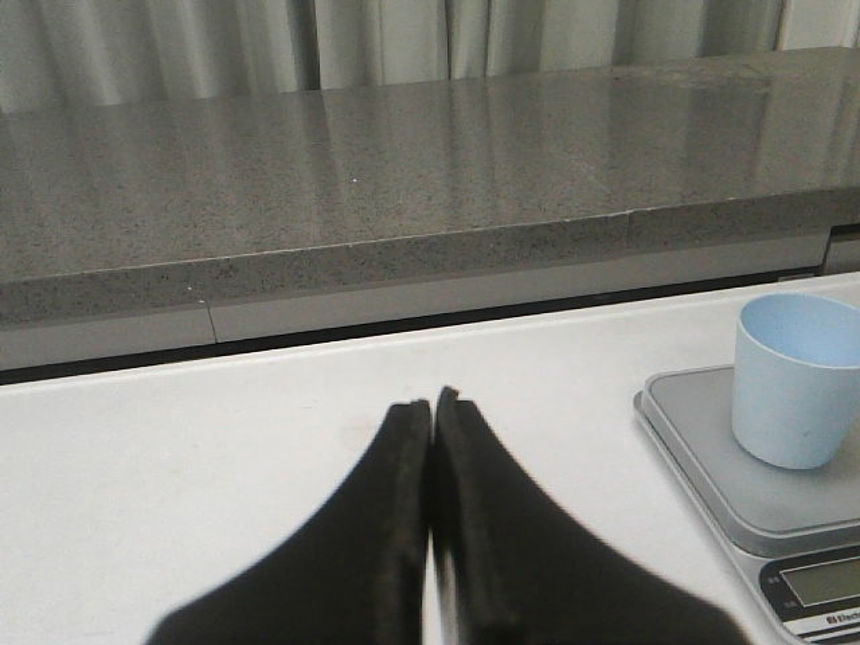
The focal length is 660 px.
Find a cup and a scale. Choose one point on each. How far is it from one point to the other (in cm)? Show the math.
Cup: at (796, 403), depth: about 35.7 cm
Scale: at (786, 524), depth: about 35.8 cm
Difference across the image: about 6.6 cm
Depth difference = 35.8 - 35.7 = 0.1 cm
Distance = sqrt(difference across the image^2 + depth difference^2) = sqrt(6.6^2 + 0.1^2) = 6.6 cm
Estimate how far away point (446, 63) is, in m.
1.126
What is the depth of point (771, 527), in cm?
35.7
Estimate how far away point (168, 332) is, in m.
0.568
